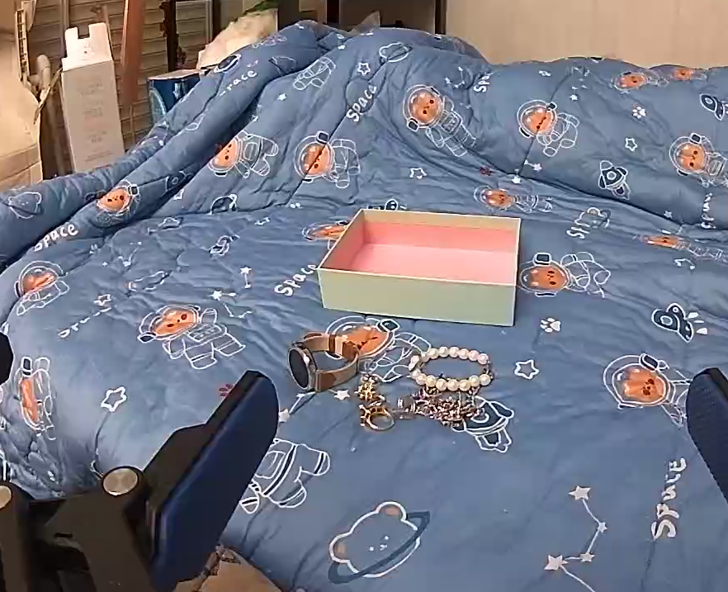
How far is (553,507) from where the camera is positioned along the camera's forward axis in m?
0.295

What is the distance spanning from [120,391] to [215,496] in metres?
0.378

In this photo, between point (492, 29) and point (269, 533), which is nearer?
point (269, 533)

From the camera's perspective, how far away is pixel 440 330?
491 mm

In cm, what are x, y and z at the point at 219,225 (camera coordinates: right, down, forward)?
(-21.5, -9.7, 72.7)

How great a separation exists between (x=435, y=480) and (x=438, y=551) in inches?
2.24

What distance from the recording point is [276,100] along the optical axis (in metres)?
0.756

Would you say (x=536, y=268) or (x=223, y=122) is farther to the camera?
(x=223, y=122)

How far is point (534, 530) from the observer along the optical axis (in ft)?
0.925

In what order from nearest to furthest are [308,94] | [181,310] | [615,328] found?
1. [615,328]
2. [181,310]
3. [308,94]

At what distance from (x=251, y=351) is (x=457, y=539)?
25.9 cm

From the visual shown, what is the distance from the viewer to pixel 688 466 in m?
0.299

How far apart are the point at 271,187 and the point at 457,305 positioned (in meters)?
0.412

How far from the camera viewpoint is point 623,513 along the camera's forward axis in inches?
11.03

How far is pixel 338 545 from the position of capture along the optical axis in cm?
28.9

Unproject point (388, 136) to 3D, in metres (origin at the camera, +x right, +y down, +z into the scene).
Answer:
(0.035, -0.257, 0.796)

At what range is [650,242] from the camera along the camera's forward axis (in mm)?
588

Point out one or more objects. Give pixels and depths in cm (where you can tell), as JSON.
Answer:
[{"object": "watch", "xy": [309, 361], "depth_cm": 41.7}, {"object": "white pearl bracelet", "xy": [453, 365]}]
